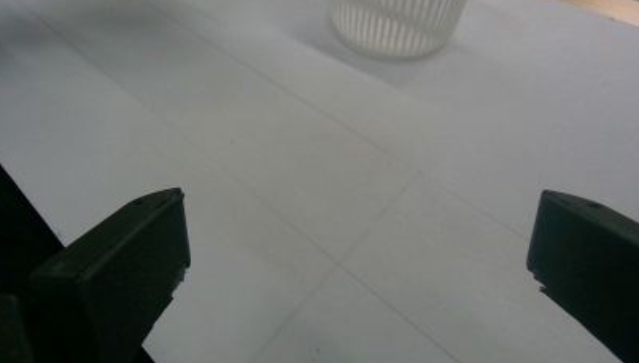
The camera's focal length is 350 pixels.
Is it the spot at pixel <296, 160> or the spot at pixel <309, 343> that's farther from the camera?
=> The farther one is the spot at pixel <296, 160>.
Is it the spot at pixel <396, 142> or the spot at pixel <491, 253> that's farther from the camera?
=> The farther one is the spot at pixel <396, 142>.
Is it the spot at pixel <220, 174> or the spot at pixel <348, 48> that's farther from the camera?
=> The farther one is the spot at pixel <348, 48>.
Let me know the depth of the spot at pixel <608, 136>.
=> 27 centimetres.
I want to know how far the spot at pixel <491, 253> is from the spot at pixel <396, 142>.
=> 11 centimetres
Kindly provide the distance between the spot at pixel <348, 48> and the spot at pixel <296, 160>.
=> approx 14 centimetres
